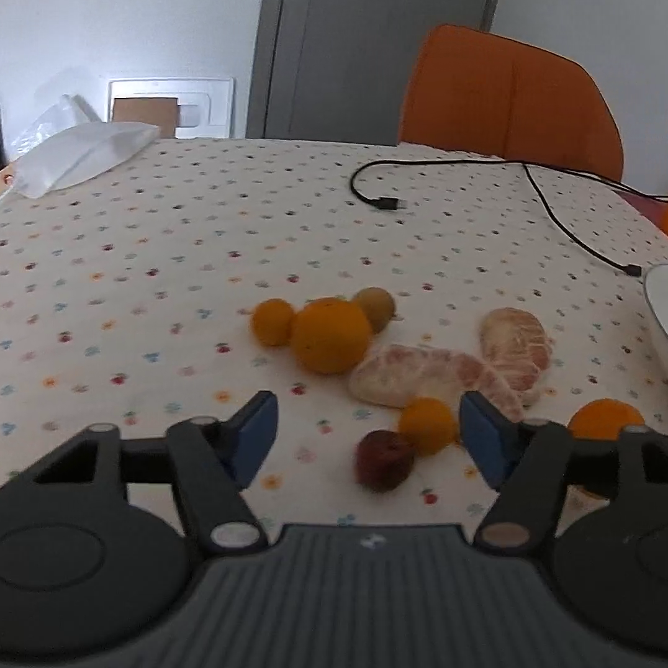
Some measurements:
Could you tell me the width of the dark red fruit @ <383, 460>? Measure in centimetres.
2.5
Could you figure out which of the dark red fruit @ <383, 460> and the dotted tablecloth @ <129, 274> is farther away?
dotted tablecloth
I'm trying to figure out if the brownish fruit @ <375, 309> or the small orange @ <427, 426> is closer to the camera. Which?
small orange
